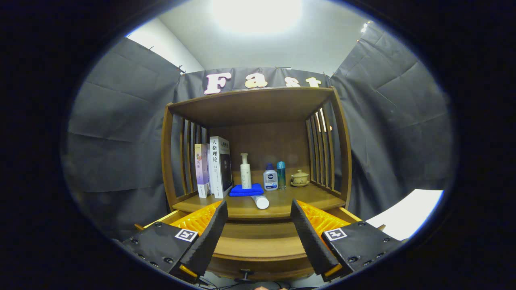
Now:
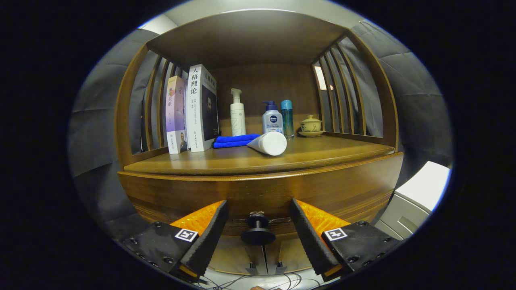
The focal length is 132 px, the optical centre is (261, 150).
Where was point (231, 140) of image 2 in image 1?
[241, 191]
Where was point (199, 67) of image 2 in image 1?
[216, 139]
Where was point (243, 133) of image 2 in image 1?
[249, 185]
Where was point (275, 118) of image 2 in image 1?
[271, 176]
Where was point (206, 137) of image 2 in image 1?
[224, 189]
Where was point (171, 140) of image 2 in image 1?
[201, 190]
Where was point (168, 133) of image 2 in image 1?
[199, 185]
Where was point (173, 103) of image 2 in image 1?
[201, 165]
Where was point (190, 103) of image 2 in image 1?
[213, 168]
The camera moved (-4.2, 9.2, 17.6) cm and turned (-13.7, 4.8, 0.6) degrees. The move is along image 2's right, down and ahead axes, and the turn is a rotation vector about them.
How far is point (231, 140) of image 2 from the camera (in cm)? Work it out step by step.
Same point in image 1: (241, 191)
Lens distortion: too large to triangulate
Depth by eye ≈ 32.0 cm
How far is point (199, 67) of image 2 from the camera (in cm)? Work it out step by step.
Same point in image 1: (216, 139)
Lens distortion: too large to triangulate
Depth by eye ≈ 24.2 cm
